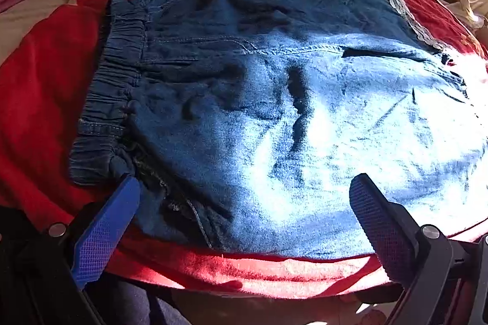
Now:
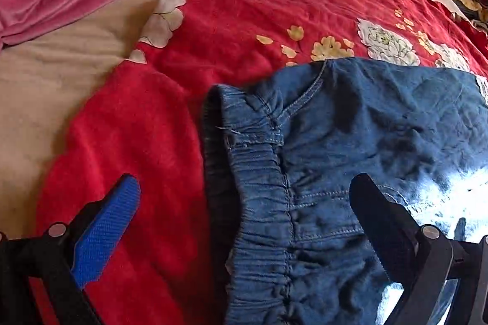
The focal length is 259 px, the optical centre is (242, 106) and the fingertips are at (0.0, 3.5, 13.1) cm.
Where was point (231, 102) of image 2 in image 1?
[116, 1]
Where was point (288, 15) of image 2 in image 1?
out of view
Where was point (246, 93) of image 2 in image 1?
out of view
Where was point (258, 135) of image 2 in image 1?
[132, 16]
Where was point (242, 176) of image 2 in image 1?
[114, 32]
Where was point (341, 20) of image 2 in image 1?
out of view
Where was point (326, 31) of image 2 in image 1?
out of view
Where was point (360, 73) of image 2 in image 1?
out of view
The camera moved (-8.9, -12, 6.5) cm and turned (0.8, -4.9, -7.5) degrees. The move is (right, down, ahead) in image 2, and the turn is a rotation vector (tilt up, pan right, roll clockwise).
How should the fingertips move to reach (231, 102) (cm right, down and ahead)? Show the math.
Match in image 1: (116, 1)
Lens distortion: too large to triangulate
Estimated depth ≈ 18.5 cm
Right of the camera = (x − centre x) × depth ÷ focal length = (231 − 242) × 18.5 ÷ 259 = -0.8 cm
Down from the camera = (y − centre y) × depth ÷ focal length = (102 − 106) × 18.5 ÷ 259 = -0.3 cm
From the fingertips = (right, down, depth) − fingertips = (-0.8, -0.3, 18.5) − (0.0, 3.5, 13.1) = (-0.8, -3.8, 5.4) cm
Between the fingers? no
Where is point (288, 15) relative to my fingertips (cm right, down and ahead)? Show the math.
Match in image 1: out of view, so can't triangulate
Estimated depth ≈ 27.0 cm
Right of the camera ≈ 5.0 cm
Down from the camera ≈ -10.1 cm
From the fingertips = (right, down, depth) − fingertips = (5.0, -10.1, 27.0) − (0.0, 3.5, 13.1) = (5.0, -13.6, 13.9) cm
Between the fingers? no
